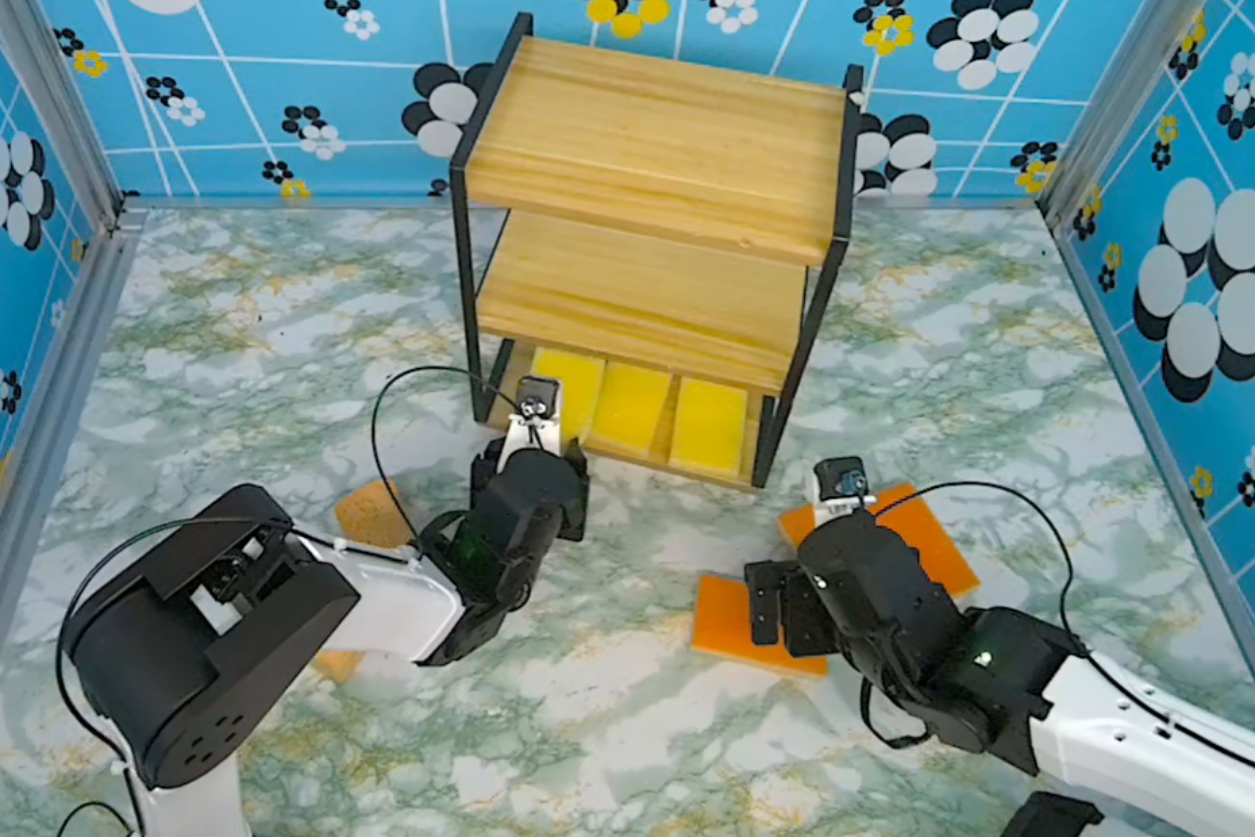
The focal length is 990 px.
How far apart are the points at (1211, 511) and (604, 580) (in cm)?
62.9
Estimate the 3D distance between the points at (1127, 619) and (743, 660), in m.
0.353
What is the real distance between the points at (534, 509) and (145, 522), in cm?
46.2
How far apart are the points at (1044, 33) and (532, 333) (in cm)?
67.3
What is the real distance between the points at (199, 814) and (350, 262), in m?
0.689
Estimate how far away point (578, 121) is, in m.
0.819
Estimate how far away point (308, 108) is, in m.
1.172
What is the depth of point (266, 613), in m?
0.493
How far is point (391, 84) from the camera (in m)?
1.152
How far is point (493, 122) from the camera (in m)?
0.820
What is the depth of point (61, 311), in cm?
117.7
